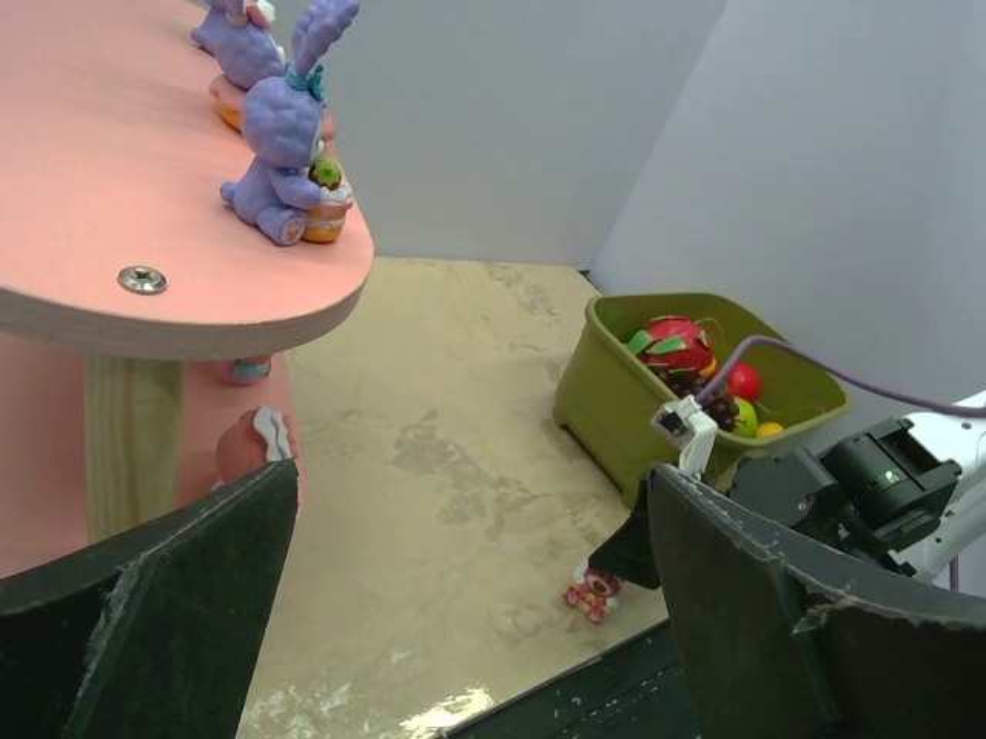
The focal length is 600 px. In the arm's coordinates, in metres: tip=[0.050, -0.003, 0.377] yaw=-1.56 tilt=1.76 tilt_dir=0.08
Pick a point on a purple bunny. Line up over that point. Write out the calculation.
Purple bunny: at (271, 199)
Going straight down, the gripper lands: below the image
Offset right in the image ≈ -0.083 m
Offset up in the image ≈ 0.123 m
Image right, in the arm's axes = (cos(yaw), sin(yaw)) = (cos(-1.56), sin(-1.56)) = (0.011, -1.000)
Image up, in the arm's axes = (-sin(yaw), cos(yaw)) = (1.000, 0.011)
Move = offset right × image right + offset up × image up = -0.083 × (0.011, -1.000) + 0.123 × (1.000, 0.011) = (0.122, 0.084) m
Target = tip + move = (0.050, -0.003) + (0.122, 0.084) = (0.172, 0.081) m
Distance to move = √(0.122² + 0.084²) = 0.148 m
Lined up already (within 0.02 m)? 0.148 ≥ 0.02, so no
